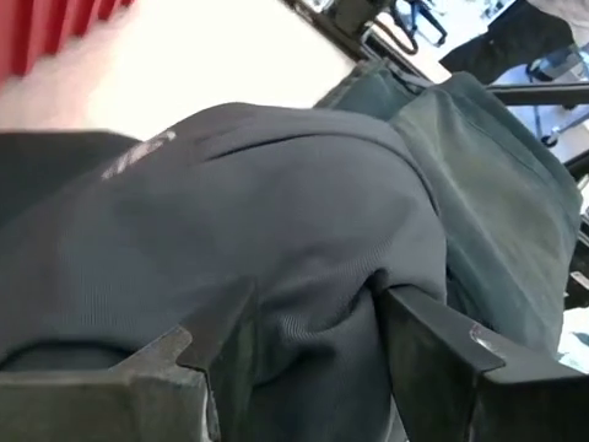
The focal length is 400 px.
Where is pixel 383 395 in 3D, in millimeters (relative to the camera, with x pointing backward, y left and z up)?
(-97, -22, -43)

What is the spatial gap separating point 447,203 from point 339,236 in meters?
0.256

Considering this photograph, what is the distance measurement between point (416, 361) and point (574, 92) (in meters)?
0.518

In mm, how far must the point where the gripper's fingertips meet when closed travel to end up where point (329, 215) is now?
23

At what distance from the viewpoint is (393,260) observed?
0.104 meters

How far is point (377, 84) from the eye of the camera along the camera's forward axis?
1.497 feet

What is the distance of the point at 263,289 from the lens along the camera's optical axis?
0.107m

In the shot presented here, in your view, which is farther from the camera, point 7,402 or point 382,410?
point 382,410

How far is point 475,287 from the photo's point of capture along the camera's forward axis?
0.325 metres

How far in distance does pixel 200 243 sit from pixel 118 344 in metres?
0.038

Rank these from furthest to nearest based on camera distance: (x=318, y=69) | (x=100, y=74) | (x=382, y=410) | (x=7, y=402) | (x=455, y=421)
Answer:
(x=318, y=69), (x=100, y=74), (x=382, y=410), (x=455, y=421), (x=7, y=402)

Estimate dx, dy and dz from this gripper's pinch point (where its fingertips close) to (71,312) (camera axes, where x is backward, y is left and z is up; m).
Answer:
(-0.006, 0.073, -0.007)

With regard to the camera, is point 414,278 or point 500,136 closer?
point 414,278

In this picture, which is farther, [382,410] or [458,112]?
[458,112]

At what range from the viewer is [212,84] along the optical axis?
1.279 feet

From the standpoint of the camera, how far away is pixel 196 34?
41.4 cm

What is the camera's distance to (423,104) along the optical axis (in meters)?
0.411

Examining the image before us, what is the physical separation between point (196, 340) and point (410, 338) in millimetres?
42

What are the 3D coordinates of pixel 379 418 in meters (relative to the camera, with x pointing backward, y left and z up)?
(-0.097, -0.021, -0.048)

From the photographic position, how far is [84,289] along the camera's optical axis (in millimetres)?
121

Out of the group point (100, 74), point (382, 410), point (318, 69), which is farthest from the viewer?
point (318, 69)

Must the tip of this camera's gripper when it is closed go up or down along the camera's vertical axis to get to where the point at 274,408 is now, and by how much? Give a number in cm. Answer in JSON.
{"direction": "down", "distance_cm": 2.7}

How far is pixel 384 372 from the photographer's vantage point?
0.097m

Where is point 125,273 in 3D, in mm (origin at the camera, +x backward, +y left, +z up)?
(-125, 54, -17)

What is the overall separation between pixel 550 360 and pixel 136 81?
0.356 meters

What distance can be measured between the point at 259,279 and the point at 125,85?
0.286 m

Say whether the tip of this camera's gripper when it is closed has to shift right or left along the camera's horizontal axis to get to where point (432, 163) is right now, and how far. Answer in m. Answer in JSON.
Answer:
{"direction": "right", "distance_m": 0.115}
